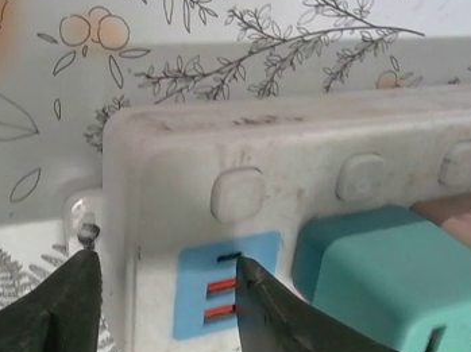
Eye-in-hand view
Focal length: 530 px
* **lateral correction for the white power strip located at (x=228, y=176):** right
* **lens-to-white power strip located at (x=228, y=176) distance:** 0.14 meters
